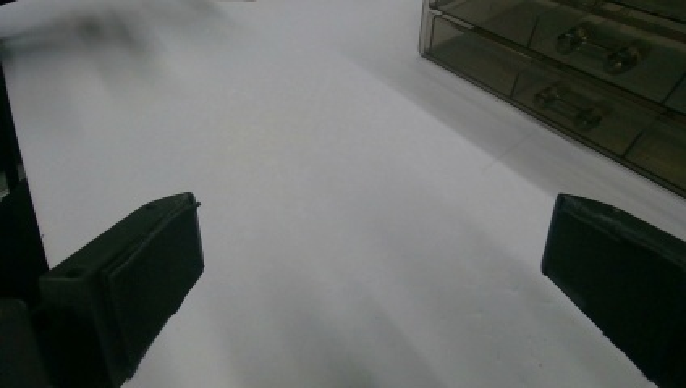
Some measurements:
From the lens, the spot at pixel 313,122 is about 0.232 metres away.
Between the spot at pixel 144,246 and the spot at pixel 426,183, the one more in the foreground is the spot at pixel 144,246.
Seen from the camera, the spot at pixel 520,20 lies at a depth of 0.195 metres.
